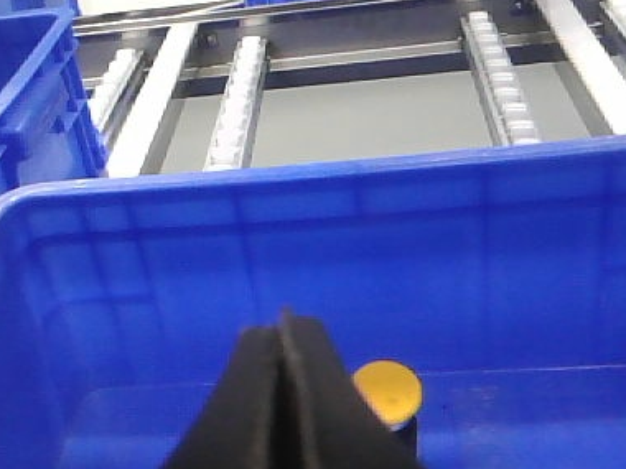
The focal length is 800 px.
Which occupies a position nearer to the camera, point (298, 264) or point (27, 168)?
point (298, 264)

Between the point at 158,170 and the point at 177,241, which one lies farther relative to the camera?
the point at 158,170

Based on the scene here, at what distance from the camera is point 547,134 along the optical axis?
30.46 inches

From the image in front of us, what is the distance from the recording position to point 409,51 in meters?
1.02

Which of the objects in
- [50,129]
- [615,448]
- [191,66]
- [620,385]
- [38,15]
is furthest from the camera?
[191,66]

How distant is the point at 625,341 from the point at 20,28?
1.868ft

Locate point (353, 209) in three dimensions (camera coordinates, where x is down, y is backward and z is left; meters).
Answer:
(-0.014, -0.453, -0.023)

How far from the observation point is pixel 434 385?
1.686ft

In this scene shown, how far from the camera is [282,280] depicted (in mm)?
486

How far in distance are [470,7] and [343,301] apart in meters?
0.64

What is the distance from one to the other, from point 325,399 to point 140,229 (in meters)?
0.39

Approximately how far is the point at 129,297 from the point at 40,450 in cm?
10.1

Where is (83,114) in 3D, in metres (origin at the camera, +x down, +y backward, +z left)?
(-0.110, -0.726, 0.211)

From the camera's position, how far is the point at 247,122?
830mm

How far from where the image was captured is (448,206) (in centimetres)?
44.8

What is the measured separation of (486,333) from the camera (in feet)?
1.64

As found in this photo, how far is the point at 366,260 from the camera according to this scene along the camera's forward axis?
1.552ft

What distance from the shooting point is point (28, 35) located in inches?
28.78

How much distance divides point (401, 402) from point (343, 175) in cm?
12.1

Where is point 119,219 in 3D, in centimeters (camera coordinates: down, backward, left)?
(-0.9, -46.6, 11.3)

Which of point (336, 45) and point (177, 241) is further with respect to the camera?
point (336, 45)

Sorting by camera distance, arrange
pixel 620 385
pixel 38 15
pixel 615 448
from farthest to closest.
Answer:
pixel 38 15 > pixel 620 385 > pixel 615 448
